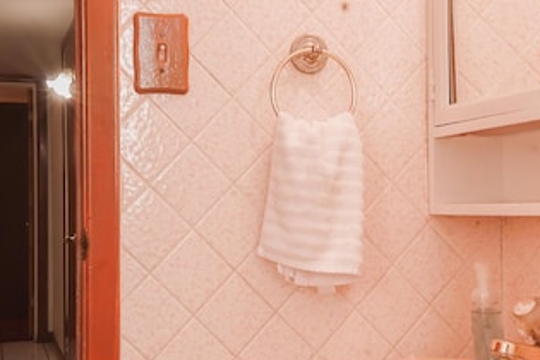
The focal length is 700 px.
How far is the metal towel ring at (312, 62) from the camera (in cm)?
153.2
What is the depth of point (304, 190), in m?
1.459
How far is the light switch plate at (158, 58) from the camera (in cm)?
144.2
